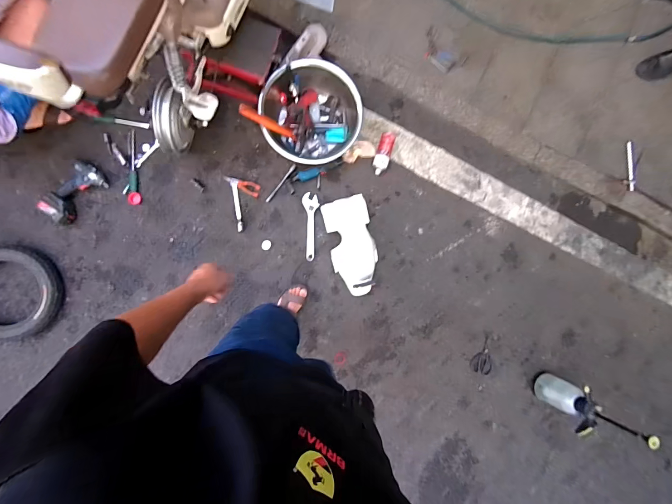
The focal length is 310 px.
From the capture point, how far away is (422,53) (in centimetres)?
144.7

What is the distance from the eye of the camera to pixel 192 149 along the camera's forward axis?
1283mm

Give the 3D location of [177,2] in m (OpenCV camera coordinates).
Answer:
(-0.448, -0.704, 0.886)

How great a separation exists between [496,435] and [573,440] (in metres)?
0.425

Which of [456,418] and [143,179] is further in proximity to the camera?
[456,418]

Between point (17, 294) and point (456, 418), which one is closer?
point (17, 294)

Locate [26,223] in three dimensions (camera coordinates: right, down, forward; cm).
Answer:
(-117.4, -10.9, 119.1)

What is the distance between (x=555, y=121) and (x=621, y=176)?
0.399 meters

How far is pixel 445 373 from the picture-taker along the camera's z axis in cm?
144.7

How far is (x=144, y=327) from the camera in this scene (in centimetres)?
46.0

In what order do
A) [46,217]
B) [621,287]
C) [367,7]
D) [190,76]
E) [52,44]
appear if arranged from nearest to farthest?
1. [52,44]
2. [190,76]
3. [46,217]
4. [367,7]
5. [621,287]

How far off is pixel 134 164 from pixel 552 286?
1.938 meters

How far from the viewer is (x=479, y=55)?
1.451 m

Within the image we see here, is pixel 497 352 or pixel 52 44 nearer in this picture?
pixel 52 44

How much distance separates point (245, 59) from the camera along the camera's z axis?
1.175 metres

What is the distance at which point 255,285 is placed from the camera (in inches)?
52.79

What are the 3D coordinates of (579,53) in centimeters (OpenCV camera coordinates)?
(115.2, -93.8, 148.5)

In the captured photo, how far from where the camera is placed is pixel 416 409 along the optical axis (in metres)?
1.430

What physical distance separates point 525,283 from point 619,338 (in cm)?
57.5

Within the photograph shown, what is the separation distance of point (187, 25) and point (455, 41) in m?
1.137

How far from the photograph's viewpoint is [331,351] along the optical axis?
1387mm

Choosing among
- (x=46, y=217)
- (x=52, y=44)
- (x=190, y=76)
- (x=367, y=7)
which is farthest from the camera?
(x=367, y=7)

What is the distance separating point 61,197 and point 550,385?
2.194m
